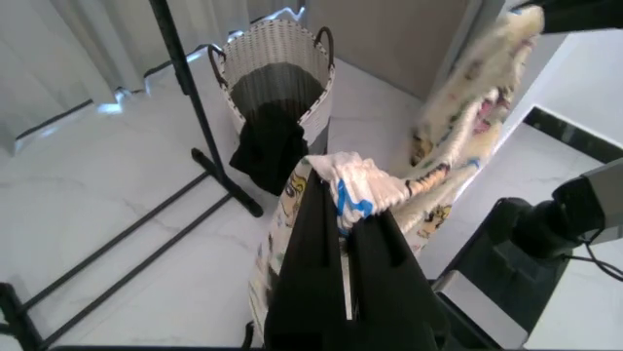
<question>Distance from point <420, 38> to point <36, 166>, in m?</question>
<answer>1.64</answer>
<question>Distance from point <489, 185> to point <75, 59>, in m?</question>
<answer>1.72</answer>
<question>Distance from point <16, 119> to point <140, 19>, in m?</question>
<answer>0.64</answer>
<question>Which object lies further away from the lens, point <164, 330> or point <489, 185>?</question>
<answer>point <489, 185></answer>
